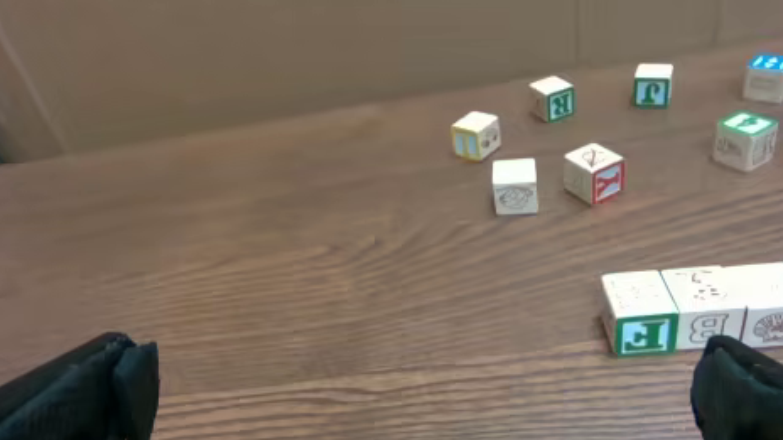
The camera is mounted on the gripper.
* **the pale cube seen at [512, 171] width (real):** 2.9 cm
